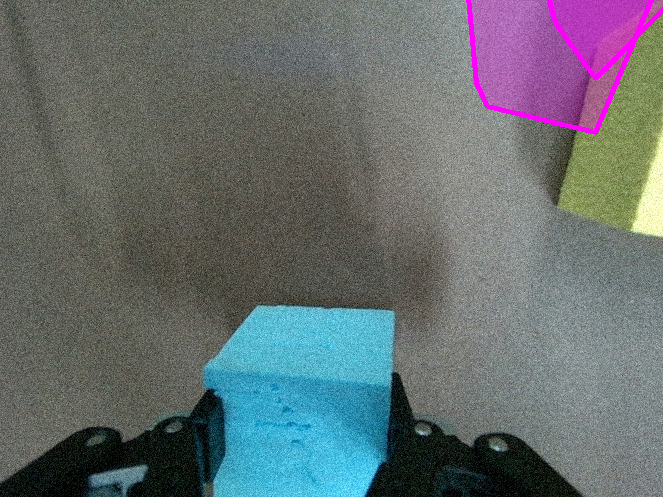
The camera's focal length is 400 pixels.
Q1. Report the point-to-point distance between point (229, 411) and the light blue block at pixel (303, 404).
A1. It's about 0.025m.

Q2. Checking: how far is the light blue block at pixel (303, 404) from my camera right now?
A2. 0.126m or so.

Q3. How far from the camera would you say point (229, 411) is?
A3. 0.129m from the camera.

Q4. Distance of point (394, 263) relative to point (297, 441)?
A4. That's roughly 0.080m.

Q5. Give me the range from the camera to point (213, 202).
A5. About 0.184m.

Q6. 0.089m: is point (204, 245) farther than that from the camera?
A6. Yes.

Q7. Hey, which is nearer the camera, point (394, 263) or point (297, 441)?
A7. Closer: point (297, 441)

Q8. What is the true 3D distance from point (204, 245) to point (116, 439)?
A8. They're about 0.098m apart.

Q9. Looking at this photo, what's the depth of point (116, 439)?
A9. Roughly 0.107m from the viewpoint.

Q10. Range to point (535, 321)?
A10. Looks like 0.164m.

